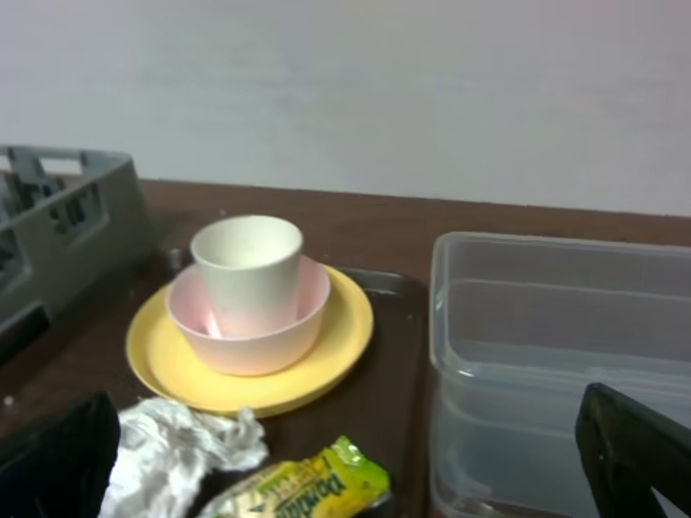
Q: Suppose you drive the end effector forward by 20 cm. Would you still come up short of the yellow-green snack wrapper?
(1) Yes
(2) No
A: 2
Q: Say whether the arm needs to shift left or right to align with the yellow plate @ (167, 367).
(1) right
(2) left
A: 2
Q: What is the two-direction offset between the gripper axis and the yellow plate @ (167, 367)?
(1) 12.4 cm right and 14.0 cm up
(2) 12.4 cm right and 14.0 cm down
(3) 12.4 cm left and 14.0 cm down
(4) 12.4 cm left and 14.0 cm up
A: 3
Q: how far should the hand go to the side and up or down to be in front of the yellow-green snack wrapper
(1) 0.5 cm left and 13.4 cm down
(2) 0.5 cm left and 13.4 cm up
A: 1
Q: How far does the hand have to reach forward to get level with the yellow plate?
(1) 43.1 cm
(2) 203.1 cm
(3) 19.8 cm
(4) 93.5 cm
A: 3
